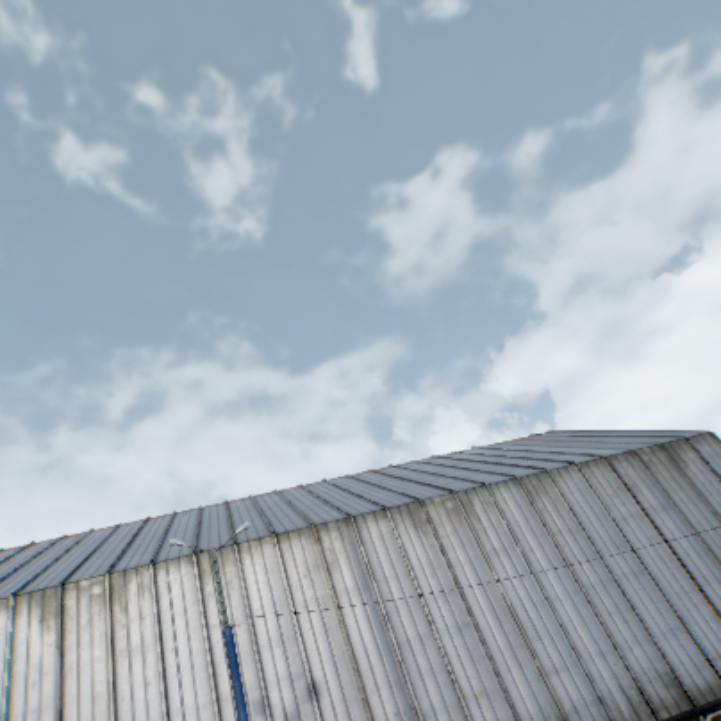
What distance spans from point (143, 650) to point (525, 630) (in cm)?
1255

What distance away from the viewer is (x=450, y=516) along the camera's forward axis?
21532 mm

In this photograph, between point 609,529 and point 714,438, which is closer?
point 609,529

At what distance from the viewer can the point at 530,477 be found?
2321cm

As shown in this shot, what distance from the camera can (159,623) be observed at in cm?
1776

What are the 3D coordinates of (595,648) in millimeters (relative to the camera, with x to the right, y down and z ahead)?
(7921, 9849, 18092)

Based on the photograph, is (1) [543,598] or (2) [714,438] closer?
(1) [543,598]

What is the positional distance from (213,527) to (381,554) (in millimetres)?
8396

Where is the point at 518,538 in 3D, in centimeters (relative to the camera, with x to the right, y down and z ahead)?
(603, 695, 2103)

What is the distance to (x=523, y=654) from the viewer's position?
17.8 meters

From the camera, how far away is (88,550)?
24.3m

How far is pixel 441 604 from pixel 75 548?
17122 millimetres

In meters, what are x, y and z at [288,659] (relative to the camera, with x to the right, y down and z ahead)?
(-2.31, 9.66, 17.19)

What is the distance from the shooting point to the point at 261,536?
67.4 feet

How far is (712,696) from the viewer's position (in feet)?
56.4

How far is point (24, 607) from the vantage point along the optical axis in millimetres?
17850

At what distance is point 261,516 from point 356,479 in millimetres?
8072

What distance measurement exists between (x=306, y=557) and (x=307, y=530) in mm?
1092

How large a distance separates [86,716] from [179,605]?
12.9 feet

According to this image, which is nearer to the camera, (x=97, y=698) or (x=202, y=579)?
(x=97, y=698)

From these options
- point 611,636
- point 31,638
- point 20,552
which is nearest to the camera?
point 31,638

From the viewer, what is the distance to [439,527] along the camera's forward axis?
21.2m

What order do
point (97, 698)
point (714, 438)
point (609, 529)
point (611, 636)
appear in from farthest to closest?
point (714, 438) > point (609, 529) > point (611, 636) > point (97, 698)
